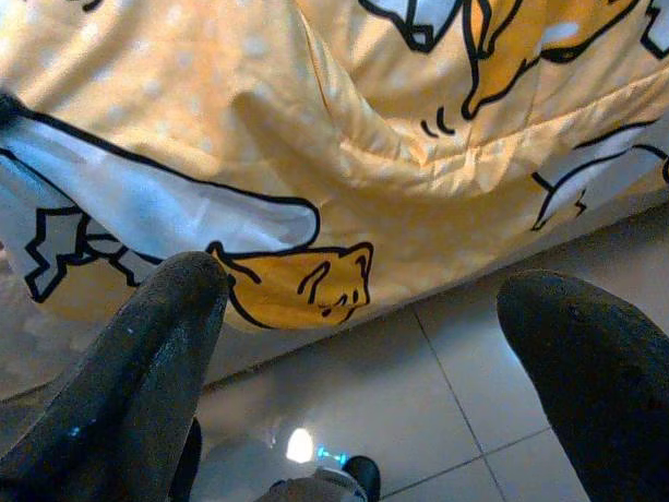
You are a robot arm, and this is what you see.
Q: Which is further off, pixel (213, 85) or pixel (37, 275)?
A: pixel (37, 275)
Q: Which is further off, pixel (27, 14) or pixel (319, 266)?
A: pixel (319, 266)
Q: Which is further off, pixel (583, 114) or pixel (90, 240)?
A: pixel (583, 114)
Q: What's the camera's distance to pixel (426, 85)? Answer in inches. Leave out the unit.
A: 12.3
